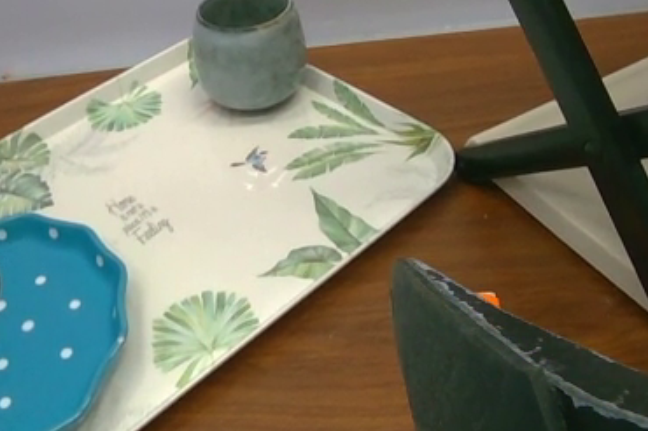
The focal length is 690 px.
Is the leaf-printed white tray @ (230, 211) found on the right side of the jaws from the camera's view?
Yes

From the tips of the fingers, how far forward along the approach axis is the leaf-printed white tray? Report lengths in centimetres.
23.1 cm

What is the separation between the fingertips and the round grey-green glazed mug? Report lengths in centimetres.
40.6 cm

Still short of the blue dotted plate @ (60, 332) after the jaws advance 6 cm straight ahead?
Yes

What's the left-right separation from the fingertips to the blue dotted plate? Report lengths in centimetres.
Left: 9.8 cm

